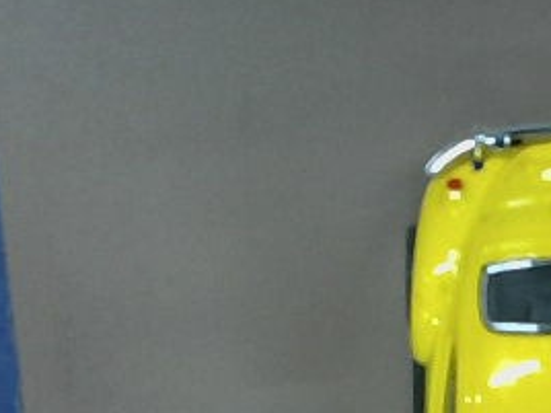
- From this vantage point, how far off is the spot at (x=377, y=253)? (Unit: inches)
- 6.6 in.
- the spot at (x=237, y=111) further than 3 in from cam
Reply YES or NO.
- YES.
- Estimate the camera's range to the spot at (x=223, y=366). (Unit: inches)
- 6.9 in.
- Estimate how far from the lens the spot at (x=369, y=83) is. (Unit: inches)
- 6.5 in.
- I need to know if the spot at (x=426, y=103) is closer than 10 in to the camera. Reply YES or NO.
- YES.
